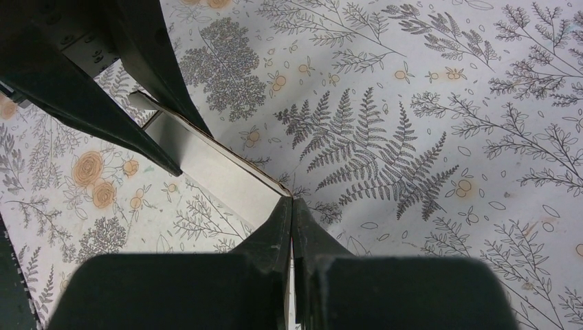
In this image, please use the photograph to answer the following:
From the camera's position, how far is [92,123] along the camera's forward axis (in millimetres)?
141

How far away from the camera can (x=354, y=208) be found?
0.774 ft

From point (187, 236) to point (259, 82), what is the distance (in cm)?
16.0

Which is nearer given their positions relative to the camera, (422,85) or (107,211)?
(422,85)

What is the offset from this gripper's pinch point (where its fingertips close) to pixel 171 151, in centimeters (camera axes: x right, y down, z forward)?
(-8.0, -2.9, 4.7)

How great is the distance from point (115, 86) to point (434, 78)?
0.338 m

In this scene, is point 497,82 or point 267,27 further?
point 267,27

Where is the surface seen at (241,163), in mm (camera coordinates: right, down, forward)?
(-31, -3, 176)

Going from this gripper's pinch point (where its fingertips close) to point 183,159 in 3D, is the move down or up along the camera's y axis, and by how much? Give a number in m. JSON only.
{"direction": "up", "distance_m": 0.024}

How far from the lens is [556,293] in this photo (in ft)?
0.619

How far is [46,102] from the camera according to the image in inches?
4.77

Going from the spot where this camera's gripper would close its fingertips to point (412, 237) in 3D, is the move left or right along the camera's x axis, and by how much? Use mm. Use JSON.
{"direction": "right", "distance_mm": 88}

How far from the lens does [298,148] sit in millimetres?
262

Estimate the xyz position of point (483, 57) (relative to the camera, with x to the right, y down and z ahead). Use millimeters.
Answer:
(156, -91, 242)

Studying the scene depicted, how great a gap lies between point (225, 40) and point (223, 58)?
0.022 m

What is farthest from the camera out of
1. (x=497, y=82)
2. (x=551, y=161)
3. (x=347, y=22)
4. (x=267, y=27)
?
(x=267, y=27)

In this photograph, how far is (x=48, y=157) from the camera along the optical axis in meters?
0.339

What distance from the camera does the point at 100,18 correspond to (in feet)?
0.470

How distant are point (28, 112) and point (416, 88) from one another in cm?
45.3

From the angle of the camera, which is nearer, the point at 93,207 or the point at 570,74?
the point at 570,74

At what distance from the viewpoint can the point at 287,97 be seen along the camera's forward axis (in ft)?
0.916

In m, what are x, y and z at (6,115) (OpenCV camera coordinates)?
(-0.370, -0.068, 0.379)

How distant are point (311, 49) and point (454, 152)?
0.523ft

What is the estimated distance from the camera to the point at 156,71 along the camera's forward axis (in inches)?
6.06

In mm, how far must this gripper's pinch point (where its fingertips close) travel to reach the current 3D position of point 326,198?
98

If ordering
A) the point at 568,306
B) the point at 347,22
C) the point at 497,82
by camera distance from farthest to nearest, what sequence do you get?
the point at 347,22, the point at 497,82, the point at 568,306

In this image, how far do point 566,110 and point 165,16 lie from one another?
0.405m
